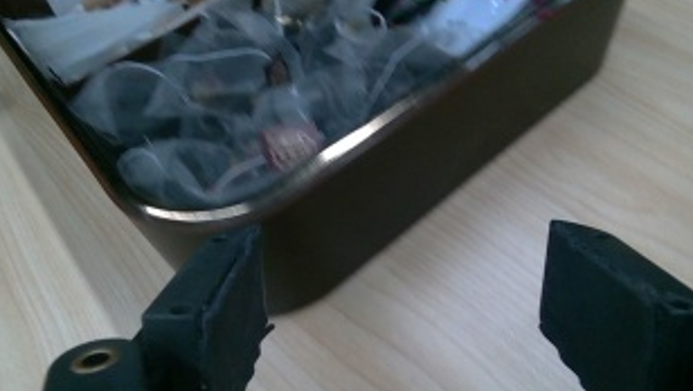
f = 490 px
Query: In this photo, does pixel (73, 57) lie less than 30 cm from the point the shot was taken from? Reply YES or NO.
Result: YES
